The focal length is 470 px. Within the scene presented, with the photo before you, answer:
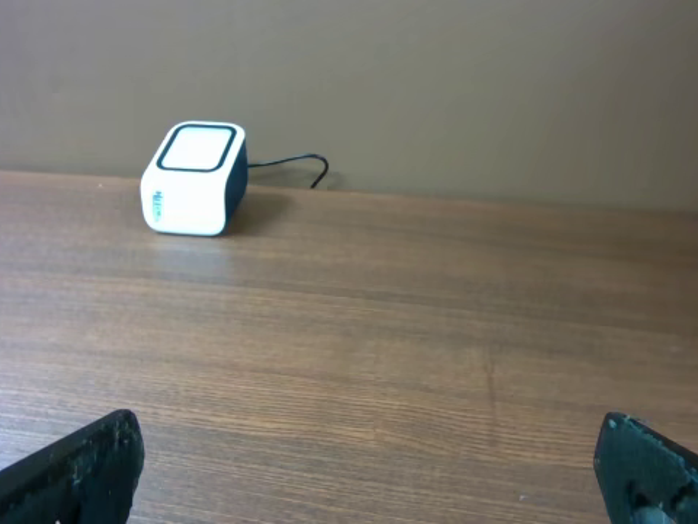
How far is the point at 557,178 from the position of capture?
58.0cm

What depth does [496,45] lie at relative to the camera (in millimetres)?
516

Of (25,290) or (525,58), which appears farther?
(525,58)

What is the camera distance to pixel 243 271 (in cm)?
44.5

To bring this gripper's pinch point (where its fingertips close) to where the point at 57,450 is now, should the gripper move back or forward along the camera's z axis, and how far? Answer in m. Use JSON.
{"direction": "back", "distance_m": 0.020}

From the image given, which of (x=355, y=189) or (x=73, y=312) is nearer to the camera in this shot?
(x=73, y=312)

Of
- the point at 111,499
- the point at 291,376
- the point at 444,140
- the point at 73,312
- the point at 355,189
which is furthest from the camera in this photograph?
the point at 355,189

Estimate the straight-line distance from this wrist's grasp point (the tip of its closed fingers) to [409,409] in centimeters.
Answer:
22.3

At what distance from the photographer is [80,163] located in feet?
2.178

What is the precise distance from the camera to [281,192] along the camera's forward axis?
0.604 meters

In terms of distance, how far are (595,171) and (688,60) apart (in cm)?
14.6

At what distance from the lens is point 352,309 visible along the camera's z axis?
398mm

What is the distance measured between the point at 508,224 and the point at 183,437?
0.405 metres

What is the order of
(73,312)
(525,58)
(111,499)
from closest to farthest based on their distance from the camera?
(111,499) < (73,312) < (525,58)

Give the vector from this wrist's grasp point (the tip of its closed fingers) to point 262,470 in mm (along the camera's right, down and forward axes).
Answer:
(-53, 84, 174)

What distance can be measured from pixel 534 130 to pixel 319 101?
0.859 feet

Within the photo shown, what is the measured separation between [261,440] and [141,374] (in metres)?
0.106

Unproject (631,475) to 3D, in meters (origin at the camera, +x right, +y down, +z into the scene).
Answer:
(0.050, 0.037, 0.080)

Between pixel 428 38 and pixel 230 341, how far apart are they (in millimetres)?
391

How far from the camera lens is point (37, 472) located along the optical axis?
0.226 ft

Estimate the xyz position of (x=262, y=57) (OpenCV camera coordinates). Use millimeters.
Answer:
(-101, -241, 559)

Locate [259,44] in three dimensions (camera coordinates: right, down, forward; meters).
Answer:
(-0.103, -0.253, 0.552)

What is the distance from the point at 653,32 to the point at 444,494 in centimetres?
51.6

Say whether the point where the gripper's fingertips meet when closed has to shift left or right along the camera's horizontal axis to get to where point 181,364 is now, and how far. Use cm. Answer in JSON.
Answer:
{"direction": "left", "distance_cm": 12.3}

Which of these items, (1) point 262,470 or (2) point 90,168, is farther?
(2) point 90,168

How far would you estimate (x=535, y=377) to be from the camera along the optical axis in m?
0.331

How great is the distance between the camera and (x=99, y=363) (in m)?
0.341
